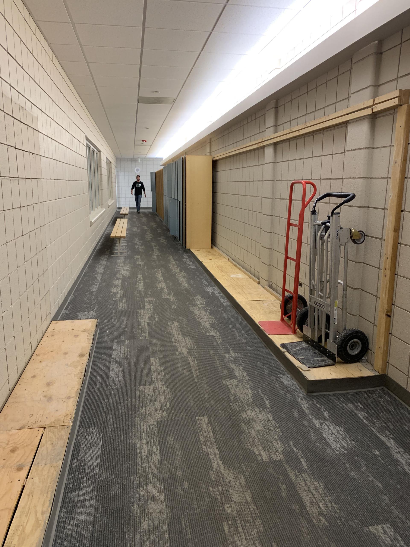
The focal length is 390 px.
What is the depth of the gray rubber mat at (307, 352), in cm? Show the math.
Edges: (280, 345), (334, 364)
Physical size ≈ 42.4 cm
Size in the image = √((334 - 280)² + (364 - 345)²) = 57 px
Depth = focal length · physical size / size in the image = 390 · 42.4 / 57 = 290.1 cm
